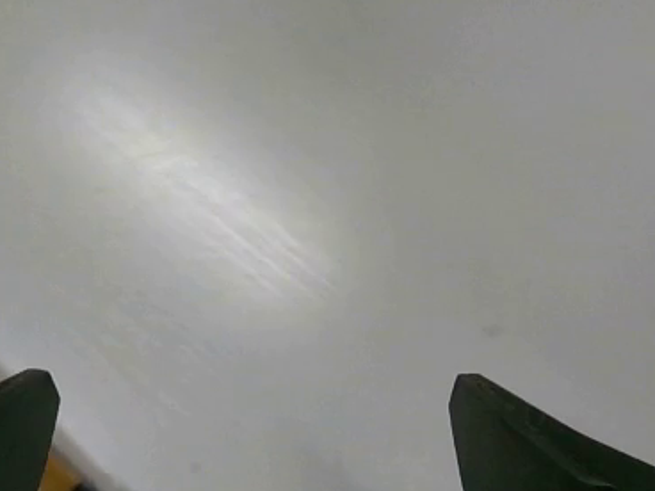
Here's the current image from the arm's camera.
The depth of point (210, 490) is 34 cm.
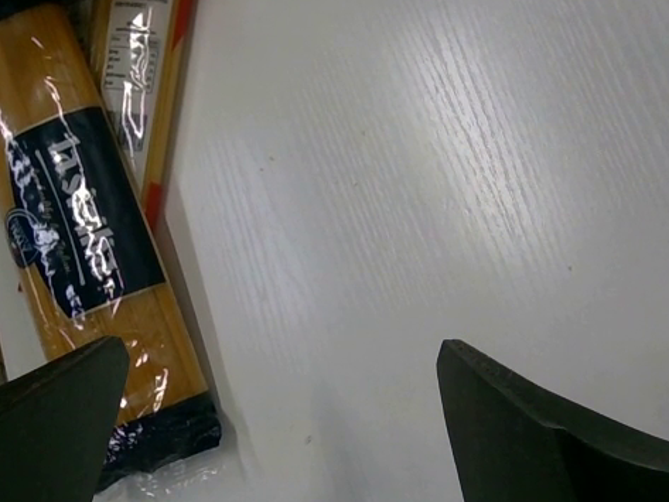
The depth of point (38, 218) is 28 cm.
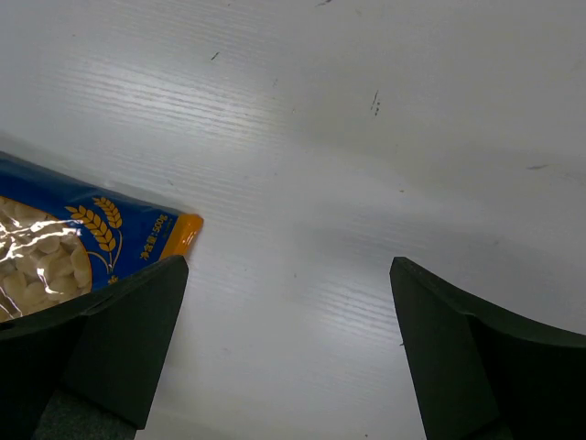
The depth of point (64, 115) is 27 cm.
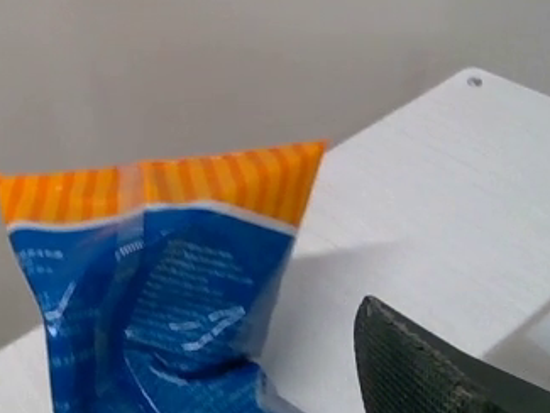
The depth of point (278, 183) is 34 cm.
